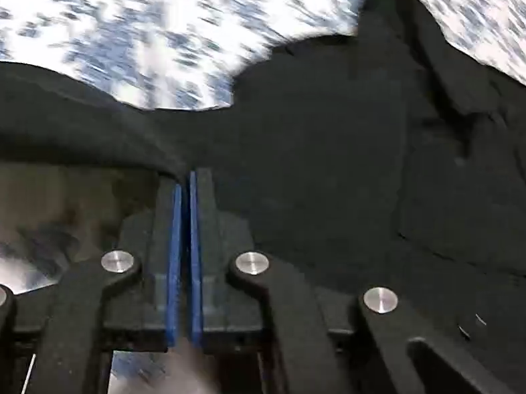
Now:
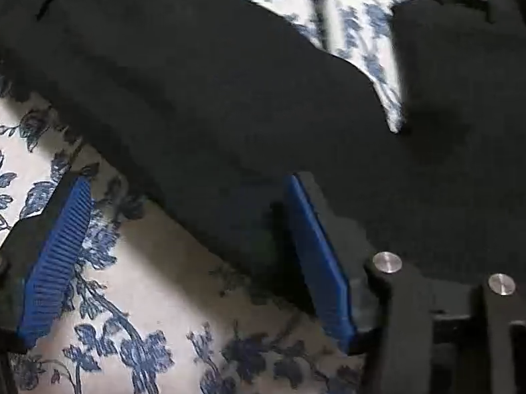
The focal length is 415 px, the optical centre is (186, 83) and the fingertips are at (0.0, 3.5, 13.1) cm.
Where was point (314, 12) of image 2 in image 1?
[146, 98]
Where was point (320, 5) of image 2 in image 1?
[151, 92]
